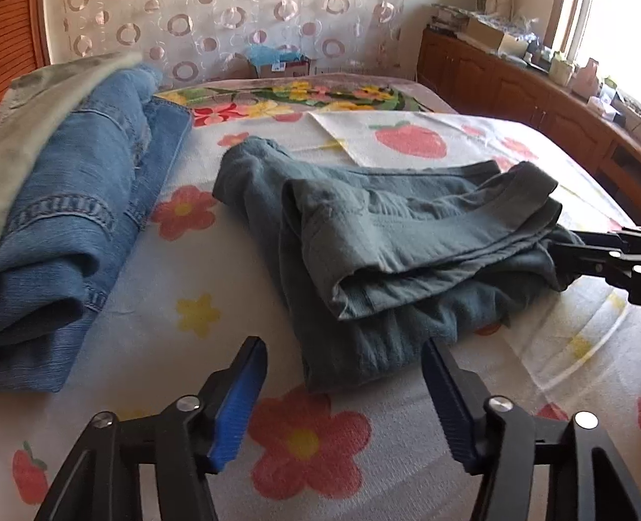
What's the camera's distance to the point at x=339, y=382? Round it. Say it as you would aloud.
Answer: Twelve centimetres
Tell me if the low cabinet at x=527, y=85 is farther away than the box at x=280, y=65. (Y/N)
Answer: N
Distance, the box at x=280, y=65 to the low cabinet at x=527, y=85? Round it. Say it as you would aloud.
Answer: One hundred thirty-one centimetres
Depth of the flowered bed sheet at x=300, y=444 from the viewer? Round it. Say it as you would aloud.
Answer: Eleven centimetres
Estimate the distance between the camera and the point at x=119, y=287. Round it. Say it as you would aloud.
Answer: Sixteen centimetres
